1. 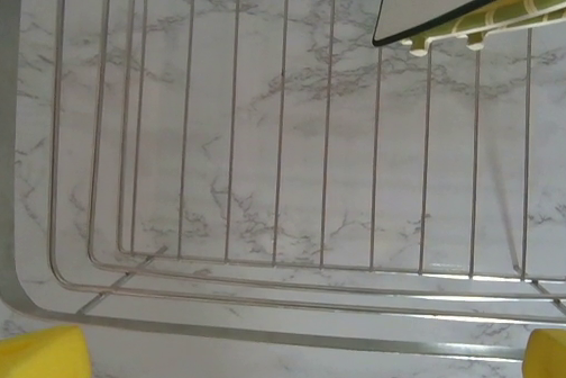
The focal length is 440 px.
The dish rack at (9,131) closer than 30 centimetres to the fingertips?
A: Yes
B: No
A

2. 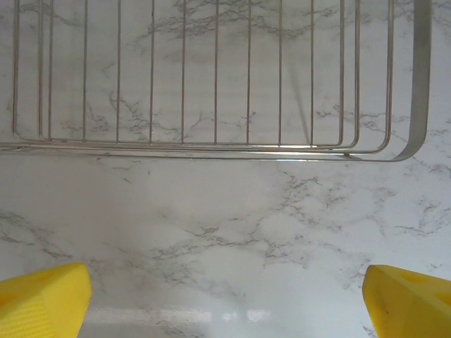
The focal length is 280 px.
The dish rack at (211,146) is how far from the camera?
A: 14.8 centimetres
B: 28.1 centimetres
B

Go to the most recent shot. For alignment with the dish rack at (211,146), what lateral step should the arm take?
left by 1.6 centimetres

